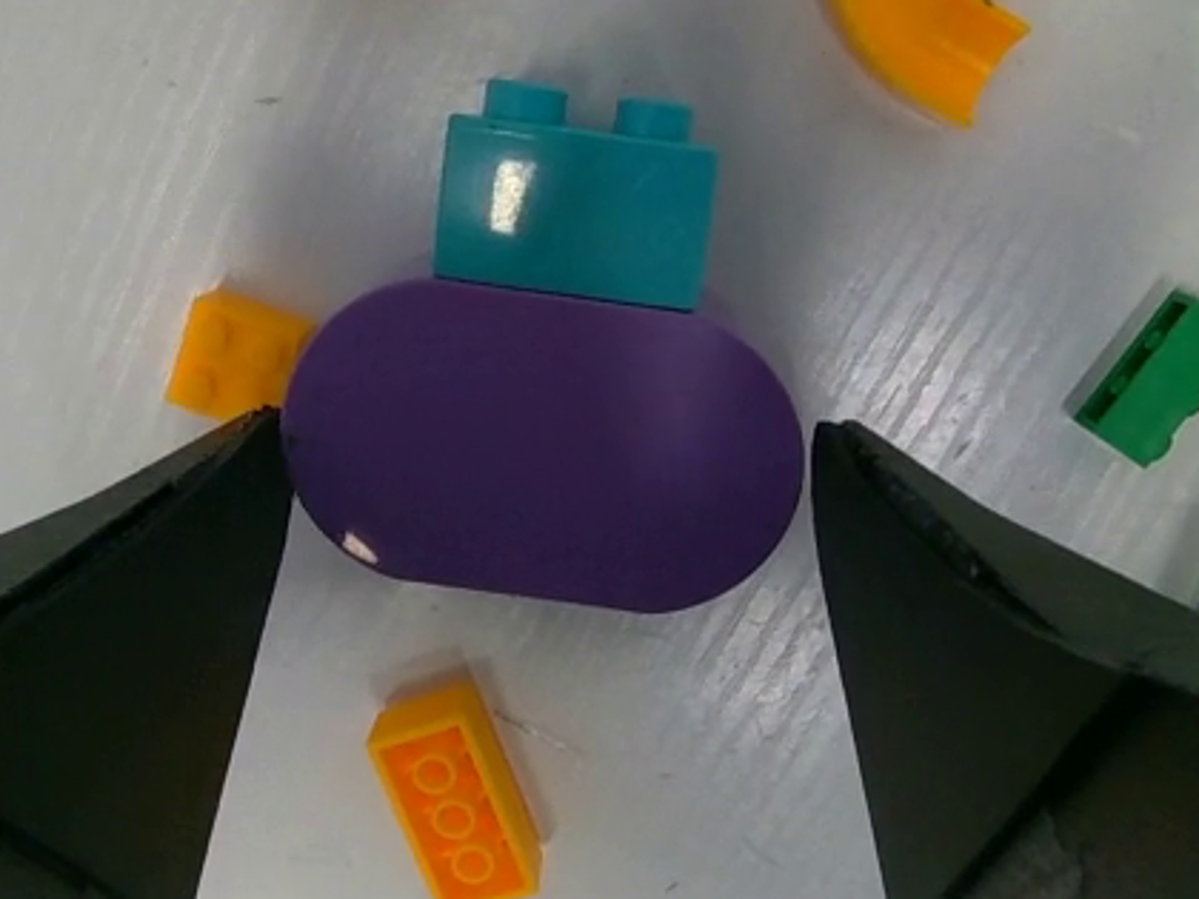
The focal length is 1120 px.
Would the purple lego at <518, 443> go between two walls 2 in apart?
Yes

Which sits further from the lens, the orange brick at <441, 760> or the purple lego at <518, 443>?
The orange brick

